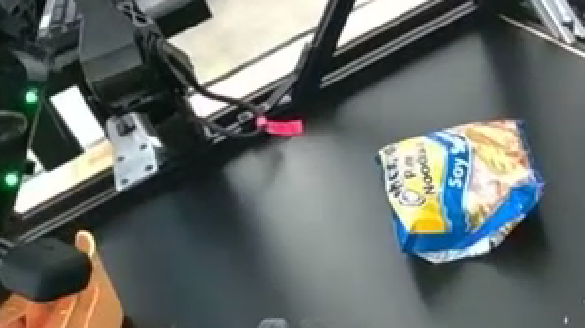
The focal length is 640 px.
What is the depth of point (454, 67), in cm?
61.1
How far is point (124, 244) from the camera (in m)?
0.622
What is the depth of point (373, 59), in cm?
66.0
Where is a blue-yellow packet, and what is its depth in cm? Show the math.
Location: (462, 181)
Edge pixels: (391, 209), (536, 173)
Size in pixels = √((536 - 391)² + (209 - 173)²) = 149 px
Real size ≈ 9.5 cm
Distance from the camera = focal length × real size / size in pixels = 640 × 9.5 / 149 = 40.8 cm
